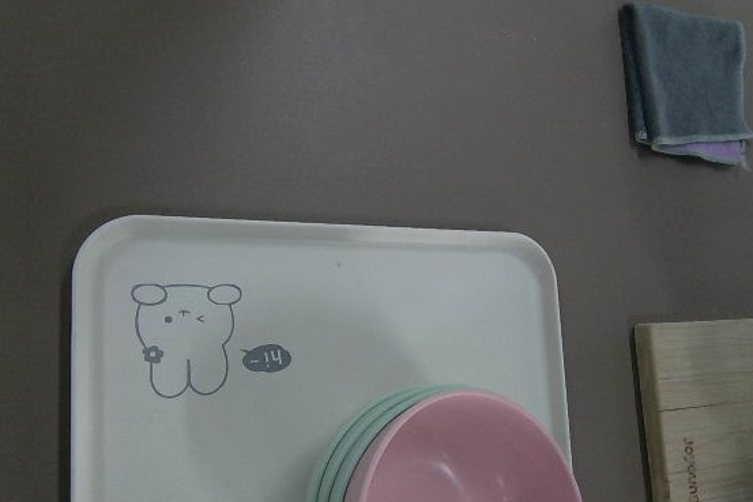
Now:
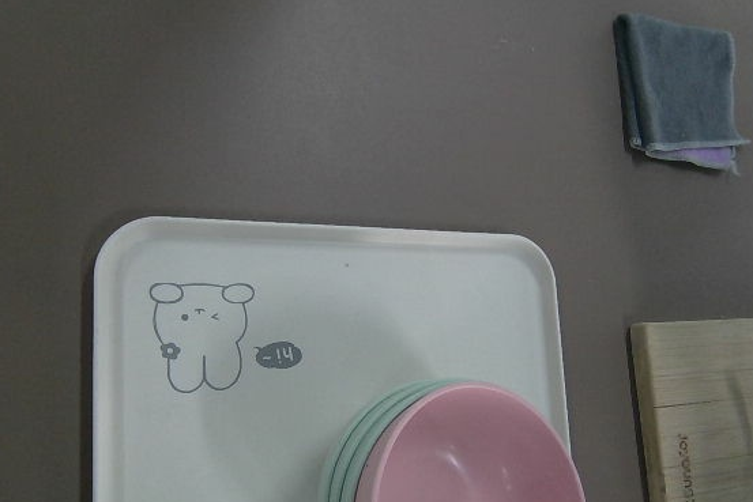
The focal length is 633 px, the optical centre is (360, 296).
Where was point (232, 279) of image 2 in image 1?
[218, 280]
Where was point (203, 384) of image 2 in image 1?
[187, 388]
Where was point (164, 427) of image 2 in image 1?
[146, 434]
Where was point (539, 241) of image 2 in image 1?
[541, 239]
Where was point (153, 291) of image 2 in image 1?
[135, 293]
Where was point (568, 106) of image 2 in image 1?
[571, 99]
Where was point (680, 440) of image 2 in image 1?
[685, 444]
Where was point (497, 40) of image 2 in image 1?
[497, 29]
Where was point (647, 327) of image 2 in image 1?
[652, 328]
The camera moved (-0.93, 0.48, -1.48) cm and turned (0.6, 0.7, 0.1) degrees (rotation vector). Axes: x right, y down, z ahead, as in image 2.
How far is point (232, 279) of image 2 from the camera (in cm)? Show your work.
In image 1: (218, 280)
Lens distortion: small
Without the rotation = (218, 280) rotated by (-0.6, -0.7, -0.1) degrees = (210, 287)
Shift in x = 210 - 232 = -22 px
Pixels from centre = 210 - 360 = -150 px
Depth = (focal length * move right - pixels from centre * move ahead) / shift = (633 * (-0.93) - (-150) * (-1.48)) / (-22) = (-588.69 - 222) / (-22) = -810.69 / (-22) = 36.8 cm
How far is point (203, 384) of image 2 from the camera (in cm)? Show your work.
In image 1: (187, 388)
Lens distortion: small
Without the rotation = (187, 388) rotated by (-0.6, -0.7, -0.1) degrees = (179, 395)
Shift in x = 179 - 203 = -24 px
Pixels from centre = 179 - 360 = -181 px
Depth = (focal length * move right - pixels from centre * move ahead) / shift = (633 * (-0.93) - (-181) * (-1.48)) / (-24) = (-588.69 - 267.88) / (-24) = -856.57 / (-24) = 35.7 cm
